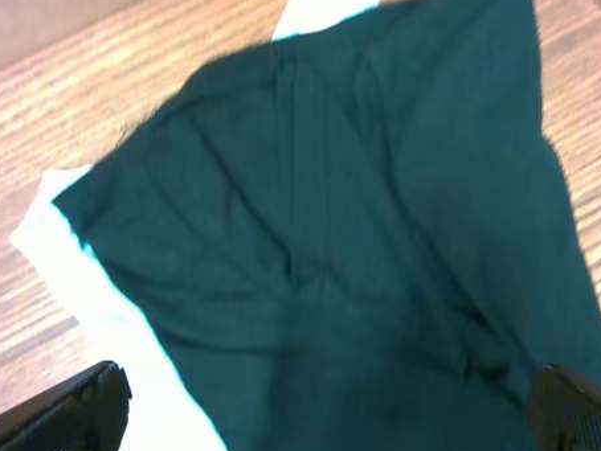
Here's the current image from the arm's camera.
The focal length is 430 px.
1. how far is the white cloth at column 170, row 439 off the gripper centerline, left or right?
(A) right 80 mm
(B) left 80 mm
B
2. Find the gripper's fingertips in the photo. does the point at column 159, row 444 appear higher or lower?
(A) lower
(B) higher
A
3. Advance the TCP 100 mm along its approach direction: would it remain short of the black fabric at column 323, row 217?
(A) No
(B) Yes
B
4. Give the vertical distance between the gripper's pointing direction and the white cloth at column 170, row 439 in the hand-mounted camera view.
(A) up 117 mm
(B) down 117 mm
B
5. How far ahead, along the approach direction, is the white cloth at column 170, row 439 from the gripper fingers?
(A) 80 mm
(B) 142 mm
A
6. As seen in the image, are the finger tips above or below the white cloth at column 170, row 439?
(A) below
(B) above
B
